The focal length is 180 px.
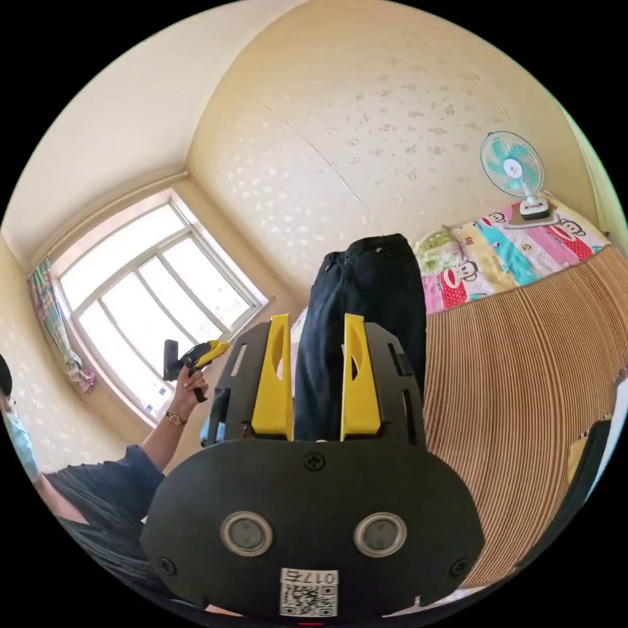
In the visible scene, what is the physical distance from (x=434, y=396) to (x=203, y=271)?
221.4 cm

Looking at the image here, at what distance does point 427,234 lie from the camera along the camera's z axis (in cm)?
95.6

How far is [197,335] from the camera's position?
1.605 m

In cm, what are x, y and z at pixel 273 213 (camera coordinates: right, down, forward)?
(-37.4, -99.9, 150.3)

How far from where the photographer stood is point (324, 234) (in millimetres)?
1437

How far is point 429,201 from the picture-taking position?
34.70 inches

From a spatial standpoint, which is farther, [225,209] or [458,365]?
[225,209]

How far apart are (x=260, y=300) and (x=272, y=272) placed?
1.171 feet

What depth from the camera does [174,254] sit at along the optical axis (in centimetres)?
159.8

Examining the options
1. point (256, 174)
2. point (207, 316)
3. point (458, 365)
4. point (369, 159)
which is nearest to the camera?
point (458, 365)

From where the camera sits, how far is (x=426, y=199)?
0.881m

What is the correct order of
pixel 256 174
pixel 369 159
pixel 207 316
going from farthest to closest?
pixel 207 316, pixel 256 174, pixel 369 159

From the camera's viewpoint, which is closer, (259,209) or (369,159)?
(369,159)

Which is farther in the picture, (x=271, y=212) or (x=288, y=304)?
(x=288, y=304)

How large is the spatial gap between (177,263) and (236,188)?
1.005m

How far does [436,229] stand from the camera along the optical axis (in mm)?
977

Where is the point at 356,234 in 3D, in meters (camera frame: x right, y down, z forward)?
(0.332, -0.674, 1.308)

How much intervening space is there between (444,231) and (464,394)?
3.213 ft

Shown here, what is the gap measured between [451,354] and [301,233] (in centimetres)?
149.0

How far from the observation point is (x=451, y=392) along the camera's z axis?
372mm

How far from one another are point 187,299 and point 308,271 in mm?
1287

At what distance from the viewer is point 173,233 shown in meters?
1.572

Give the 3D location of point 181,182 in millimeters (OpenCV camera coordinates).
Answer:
(-1605, -1683, 1482)
